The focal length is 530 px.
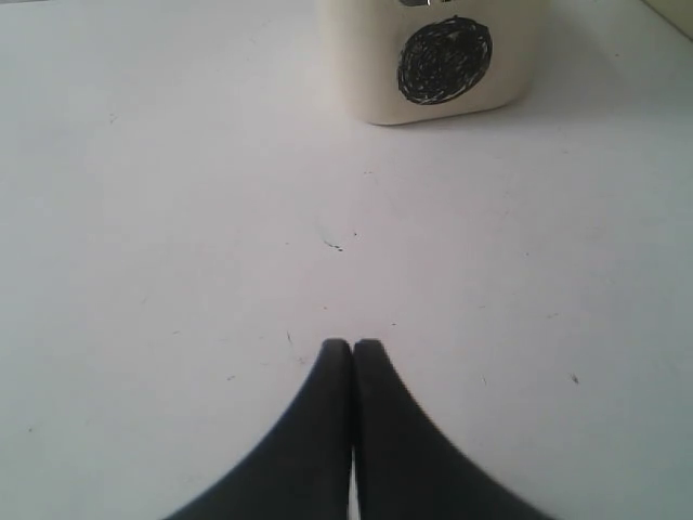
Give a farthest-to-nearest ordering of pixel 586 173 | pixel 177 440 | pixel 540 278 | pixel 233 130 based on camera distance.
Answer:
pixel 233 130, pixel 586 173, pixel 540 278, pixel 177 440

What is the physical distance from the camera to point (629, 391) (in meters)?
0.235

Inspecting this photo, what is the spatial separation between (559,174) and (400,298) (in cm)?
15.0

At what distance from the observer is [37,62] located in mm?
549

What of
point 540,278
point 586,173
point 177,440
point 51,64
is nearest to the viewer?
point 177,440

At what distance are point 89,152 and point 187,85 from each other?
118 mm

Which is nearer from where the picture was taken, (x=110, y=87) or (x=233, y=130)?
(x=233, y=130)

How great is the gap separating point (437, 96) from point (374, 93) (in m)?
0.046

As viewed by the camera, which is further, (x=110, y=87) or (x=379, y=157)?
(x=110, y=87)

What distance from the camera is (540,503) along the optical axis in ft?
0.669

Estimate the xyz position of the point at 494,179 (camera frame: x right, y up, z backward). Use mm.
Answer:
(99, 37, -353)

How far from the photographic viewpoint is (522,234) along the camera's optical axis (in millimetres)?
313

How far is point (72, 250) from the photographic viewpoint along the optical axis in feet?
1.083

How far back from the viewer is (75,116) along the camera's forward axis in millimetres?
459

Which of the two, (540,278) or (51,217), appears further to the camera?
(51,217)

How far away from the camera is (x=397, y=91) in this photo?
0.369m

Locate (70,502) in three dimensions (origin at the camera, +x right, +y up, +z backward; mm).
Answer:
(-110, -107, -217)

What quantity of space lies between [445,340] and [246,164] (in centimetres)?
20.3

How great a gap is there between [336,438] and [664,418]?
204mm

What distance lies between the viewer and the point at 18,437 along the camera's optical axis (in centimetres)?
24.0

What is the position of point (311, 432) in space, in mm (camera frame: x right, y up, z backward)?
(-5, -29, -79)

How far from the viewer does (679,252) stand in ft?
0.965

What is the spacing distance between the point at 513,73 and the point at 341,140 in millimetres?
131
